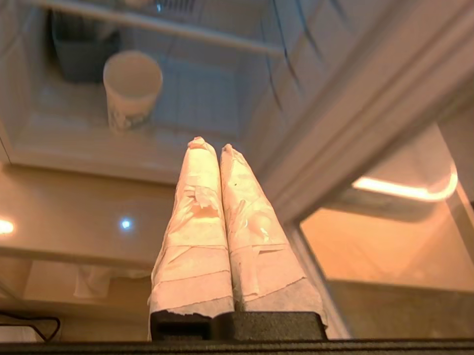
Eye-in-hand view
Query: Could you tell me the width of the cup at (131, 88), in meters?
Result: 0.065
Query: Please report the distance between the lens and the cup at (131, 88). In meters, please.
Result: 0.384
